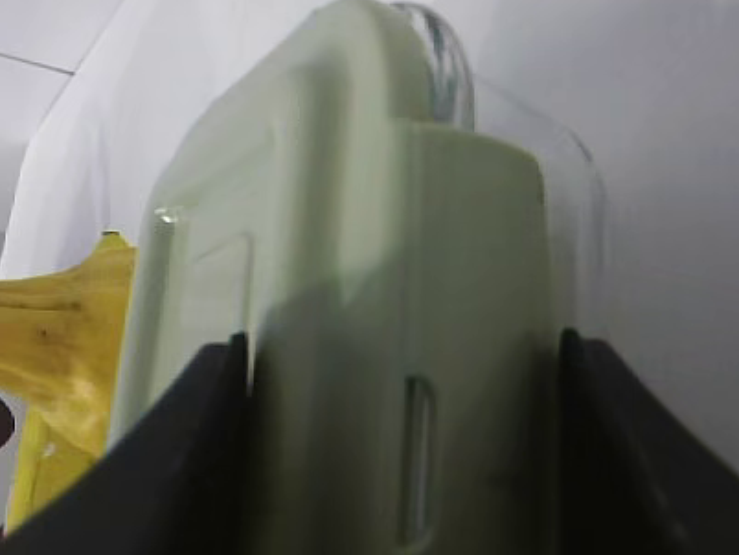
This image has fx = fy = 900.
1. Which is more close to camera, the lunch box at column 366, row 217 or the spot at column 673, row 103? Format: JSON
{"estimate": "lunch box at column 366, row 217"}
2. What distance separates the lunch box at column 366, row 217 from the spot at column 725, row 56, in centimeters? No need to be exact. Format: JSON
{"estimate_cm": 8}
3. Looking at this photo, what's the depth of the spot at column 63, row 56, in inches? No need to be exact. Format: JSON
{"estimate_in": 30}
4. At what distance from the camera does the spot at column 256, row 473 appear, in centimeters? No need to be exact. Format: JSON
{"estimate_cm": 11}
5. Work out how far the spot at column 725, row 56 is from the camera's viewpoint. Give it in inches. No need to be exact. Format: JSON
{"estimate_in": 6}
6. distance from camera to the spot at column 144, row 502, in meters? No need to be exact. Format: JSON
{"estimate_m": 0.08}
